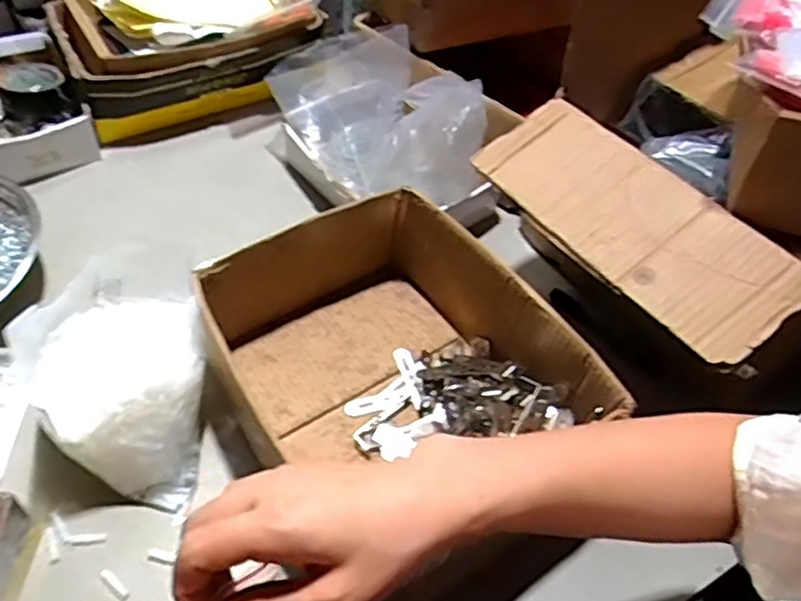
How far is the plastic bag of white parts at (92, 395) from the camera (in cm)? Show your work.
Edge pixels: (141, 246), (141, 504)
True size ≈ 23.5 cm
Size in the image = 504 − 246 = 258 px
Focal length ≈ 680 px
Distance from the camera = focal length × true size ÷ size in the image = 680 × 23.5 ÷ 258 = 61.9 cm
